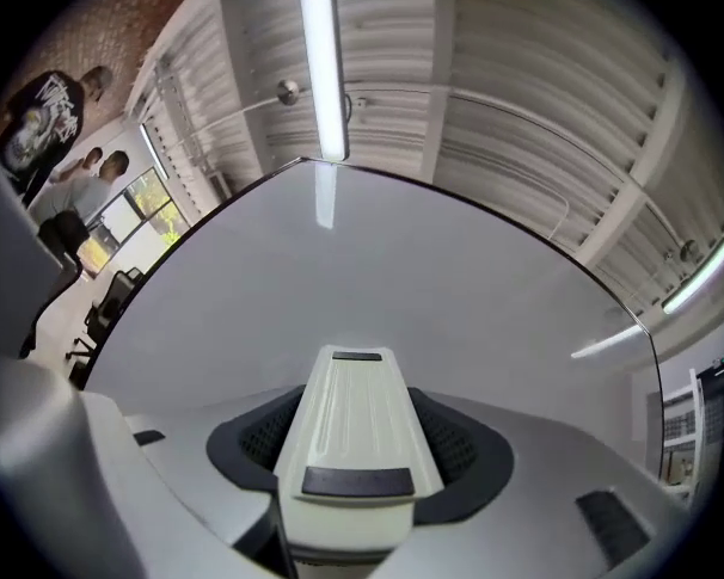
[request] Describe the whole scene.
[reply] A wide-angle camera looks past a pale gripper part with black pads toward a big, shiny grey panel. Above is a white corrugated ceiling with beams and long lights. On the left are people, a dark office chair and a bright window, and on the right is a white shelf unit.
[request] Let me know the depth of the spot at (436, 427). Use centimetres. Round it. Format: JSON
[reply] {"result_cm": 6}
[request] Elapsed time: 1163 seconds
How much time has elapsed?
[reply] 1163 seconds
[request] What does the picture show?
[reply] A fisheye view of a pale gripper part in front of a large glossy grey panel, with a room and a few people behind it.
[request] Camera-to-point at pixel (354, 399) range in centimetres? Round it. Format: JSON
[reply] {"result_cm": 8}
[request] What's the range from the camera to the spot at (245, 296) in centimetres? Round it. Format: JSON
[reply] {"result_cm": 14}
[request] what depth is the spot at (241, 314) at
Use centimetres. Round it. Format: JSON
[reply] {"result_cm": 13}
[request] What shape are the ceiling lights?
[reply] Long, straight bars
